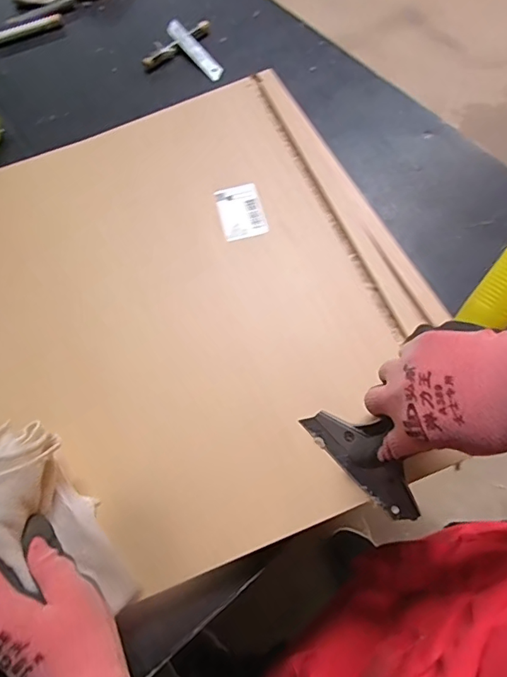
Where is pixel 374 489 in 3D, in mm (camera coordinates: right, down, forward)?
(90, 111, 358)

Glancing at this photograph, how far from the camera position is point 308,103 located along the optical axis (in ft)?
1.801

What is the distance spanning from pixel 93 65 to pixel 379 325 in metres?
0.504

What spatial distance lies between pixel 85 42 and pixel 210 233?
0.385 meters

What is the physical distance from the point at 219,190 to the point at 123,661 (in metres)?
0.388

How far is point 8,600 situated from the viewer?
287 millimetres

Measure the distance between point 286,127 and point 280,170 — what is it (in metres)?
0.060

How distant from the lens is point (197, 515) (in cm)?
42.1

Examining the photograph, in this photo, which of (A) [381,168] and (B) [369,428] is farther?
(A) [381,168]

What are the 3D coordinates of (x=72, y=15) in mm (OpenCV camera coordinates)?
(-251, -450, 618)

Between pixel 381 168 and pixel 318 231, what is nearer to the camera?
pixel 318 231

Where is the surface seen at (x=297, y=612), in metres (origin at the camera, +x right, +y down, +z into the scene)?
(0.092, 0.573, 1.023)

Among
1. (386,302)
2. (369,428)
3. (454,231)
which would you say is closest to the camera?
(369,428)

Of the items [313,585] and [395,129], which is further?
[313,585]

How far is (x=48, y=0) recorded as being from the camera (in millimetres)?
618

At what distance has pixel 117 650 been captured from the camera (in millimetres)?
299

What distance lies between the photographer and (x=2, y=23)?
24.07 inches

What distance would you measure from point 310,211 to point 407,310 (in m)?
0.130

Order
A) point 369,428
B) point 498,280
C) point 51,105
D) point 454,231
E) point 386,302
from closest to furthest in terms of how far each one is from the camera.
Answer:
point 498,280
point 369,428
point 386,302
point 454,231
point 51,105

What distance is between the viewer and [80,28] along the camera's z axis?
61.3 cm

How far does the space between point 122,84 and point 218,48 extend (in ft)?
0.438

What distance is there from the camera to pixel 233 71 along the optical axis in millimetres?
573

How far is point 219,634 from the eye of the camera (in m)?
1.013
